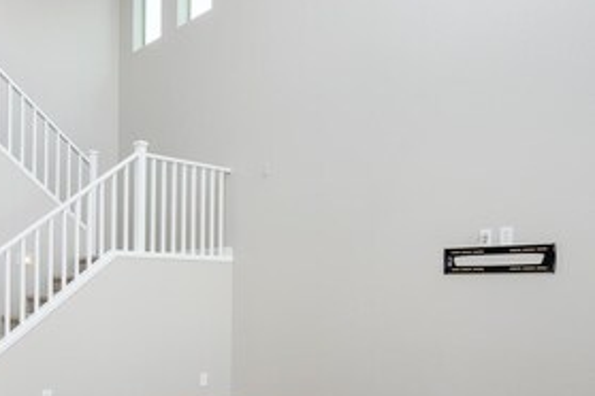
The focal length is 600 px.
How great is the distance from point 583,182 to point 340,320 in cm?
199

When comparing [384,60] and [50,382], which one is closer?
[50,382]

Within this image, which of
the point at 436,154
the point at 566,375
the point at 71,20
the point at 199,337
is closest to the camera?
the point at 566,375

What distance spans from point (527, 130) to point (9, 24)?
5.80 metres

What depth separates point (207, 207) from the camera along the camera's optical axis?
6.13 meters

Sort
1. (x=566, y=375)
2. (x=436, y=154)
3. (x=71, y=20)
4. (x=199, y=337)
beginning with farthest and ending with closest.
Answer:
(x=71, y=20), (x=199, y=337), (x=436, y=154), (x=566, y=375)

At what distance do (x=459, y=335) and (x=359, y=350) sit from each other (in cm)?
84

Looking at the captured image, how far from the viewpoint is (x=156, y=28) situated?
7802mm

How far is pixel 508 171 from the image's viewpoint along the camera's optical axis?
4425 mm

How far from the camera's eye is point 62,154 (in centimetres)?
715

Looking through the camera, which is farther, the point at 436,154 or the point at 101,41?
the point at 101,41

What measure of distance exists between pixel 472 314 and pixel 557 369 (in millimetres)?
624

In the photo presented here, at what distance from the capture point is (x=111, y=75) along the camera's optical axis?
8.04 metres

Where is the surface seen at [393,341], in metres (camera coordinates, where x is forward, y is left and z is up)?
(4.76, -0.71, -1.13)

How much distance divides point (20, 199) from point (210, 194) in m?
1.88

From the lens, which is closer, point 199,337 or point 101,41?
point 199,337

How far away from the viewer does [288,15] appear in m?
5.97

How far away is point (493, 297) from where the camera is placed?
435 cm

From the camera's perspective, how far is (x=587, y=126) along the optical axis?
4.16 m

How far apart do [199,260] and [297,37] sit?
2226 mm

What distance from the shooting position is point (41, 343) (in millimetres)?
4387

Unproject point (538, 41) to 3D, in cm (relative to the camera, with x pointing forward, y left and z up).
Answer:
(443, -146, 94)

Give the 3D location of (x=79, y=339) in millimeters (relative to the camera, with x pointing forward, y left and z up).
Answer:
(4651, 1801, -1168)
